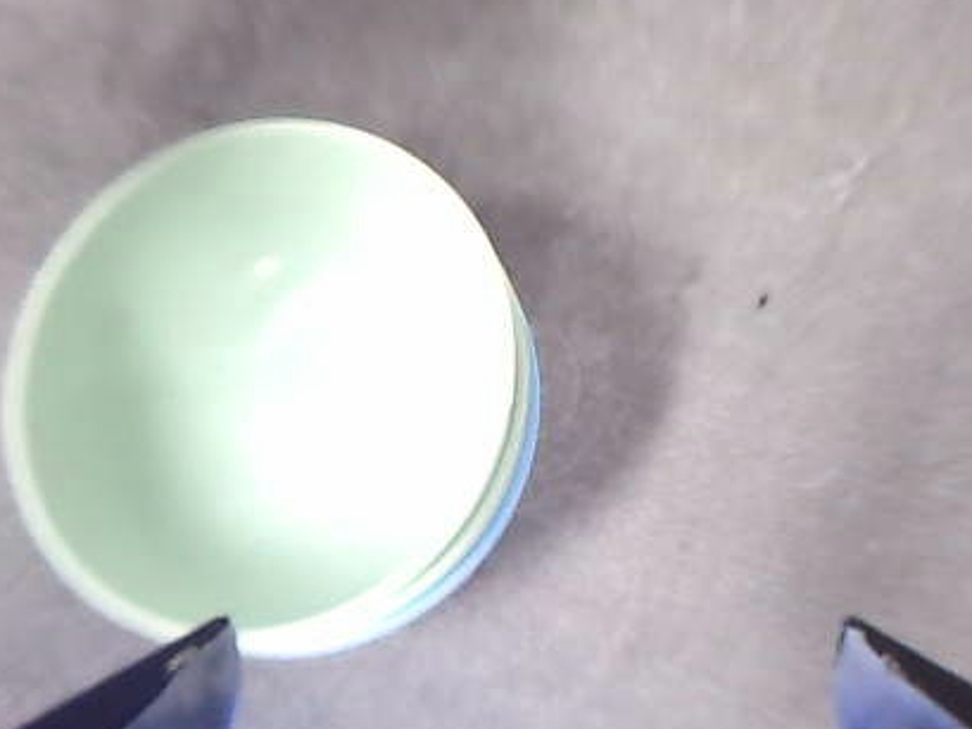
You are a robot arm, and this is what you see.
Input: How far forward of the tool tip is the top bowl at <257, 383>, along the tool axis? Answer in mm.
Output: 217 millimetres.
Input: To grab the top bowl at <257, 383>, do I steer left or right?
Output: Left.
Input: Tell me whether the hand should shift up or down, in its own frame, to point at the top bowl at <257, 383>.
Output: Down.
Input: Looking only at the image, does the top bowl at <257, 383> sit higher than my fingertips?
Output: Yes.
